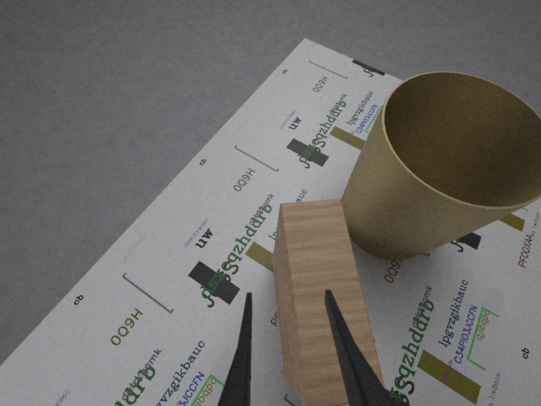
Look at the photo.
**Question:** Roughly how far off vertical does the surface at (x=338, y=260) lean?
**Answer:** 90°.

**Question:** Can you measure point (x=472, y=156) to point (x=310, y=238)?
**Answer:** 217 millimetres.

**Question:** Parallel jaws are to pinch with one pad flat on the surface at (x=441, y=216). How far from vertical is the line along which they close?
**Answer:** 89°.

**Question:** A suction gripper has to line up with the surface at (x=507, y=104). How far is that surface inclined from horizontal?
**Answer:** 90°.

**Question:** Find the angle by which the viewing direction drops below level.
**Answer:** 64°.

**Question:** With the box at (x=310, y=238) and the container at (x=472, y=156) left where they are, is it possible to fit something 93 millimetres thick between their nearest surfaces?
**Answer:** No.

